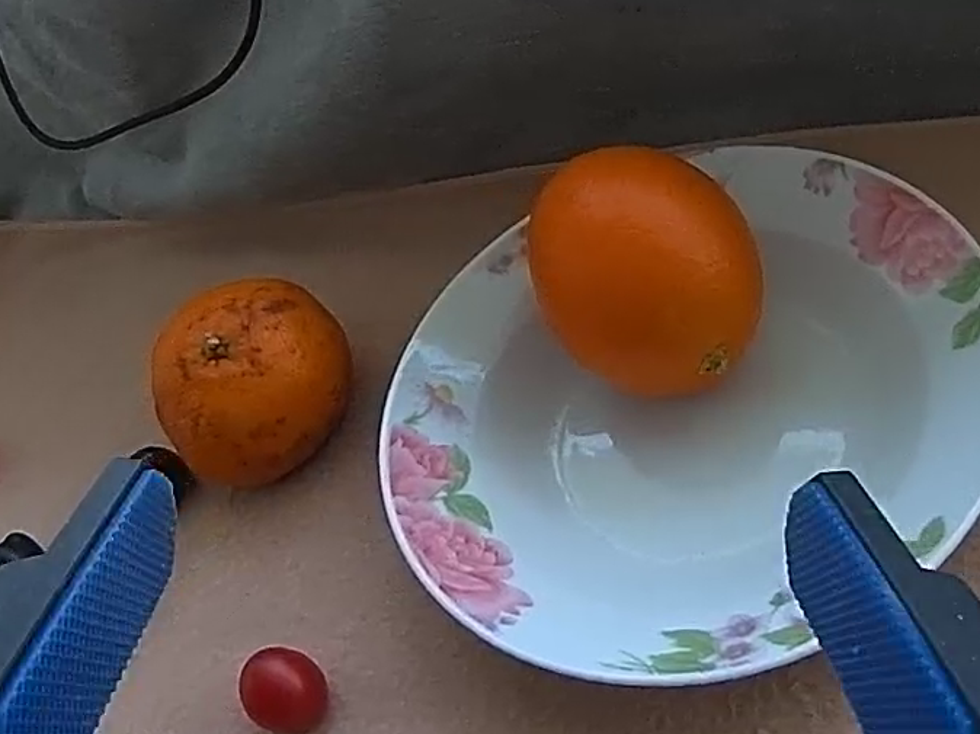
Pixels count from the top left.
Prompt: Any idea how wide the tangerine at (641, 255) is, in inches? Answer in JSON.
Response: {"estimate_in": 2.5}

Prompt: Give me the range from the camera to the floral plate at (593, 529). Use inches. Answer in JSON.
Response: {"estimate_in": 9.2}

